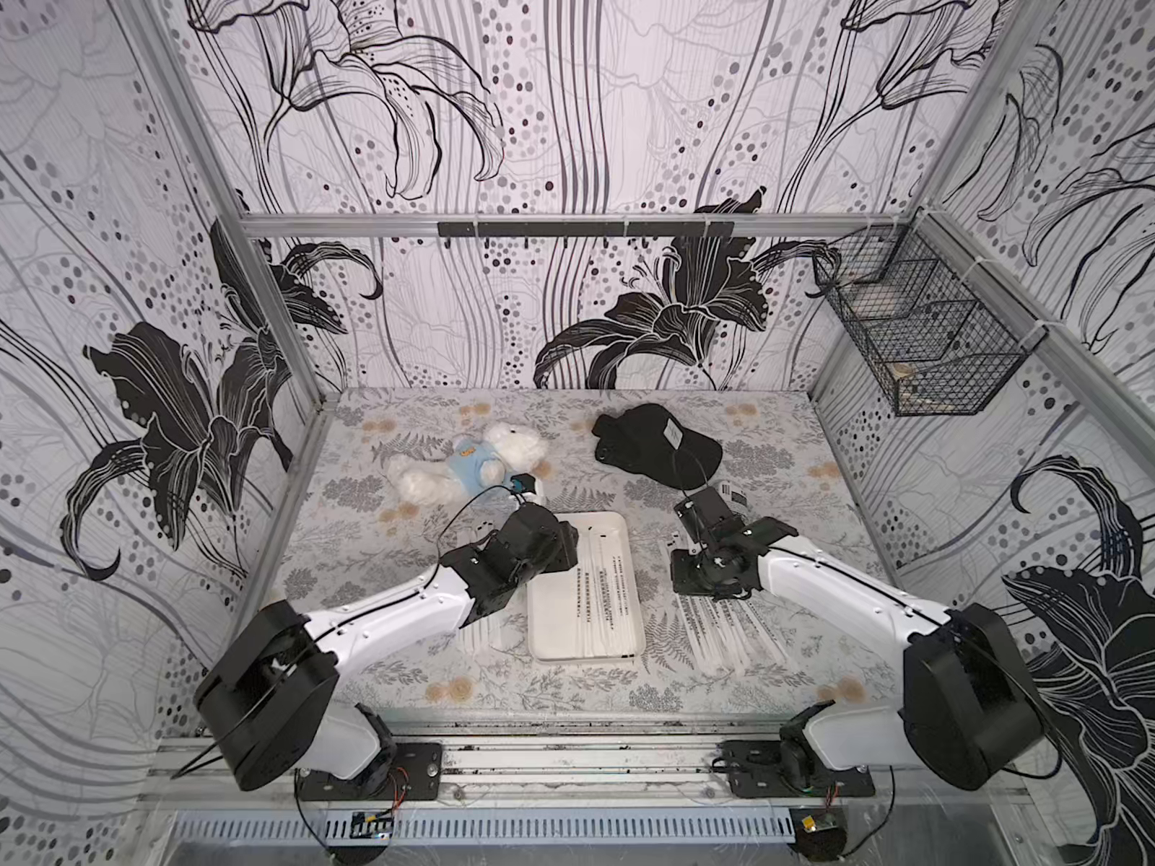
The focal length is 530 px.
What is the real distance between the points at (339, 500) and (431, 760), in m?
0.519
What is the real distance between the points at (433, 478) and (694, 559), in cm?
46.4
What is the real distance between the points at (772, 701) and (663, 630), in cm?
18.8
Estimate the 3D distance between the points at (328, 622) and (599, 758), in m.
0.508
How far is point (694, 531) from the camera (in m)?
0.722
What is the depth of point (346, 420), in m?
1.202
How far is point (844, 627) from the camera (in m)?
0.529
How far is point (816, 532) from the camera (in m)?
1.006
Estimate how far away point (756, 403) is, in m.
1.229
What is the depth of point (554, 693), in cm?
82.5
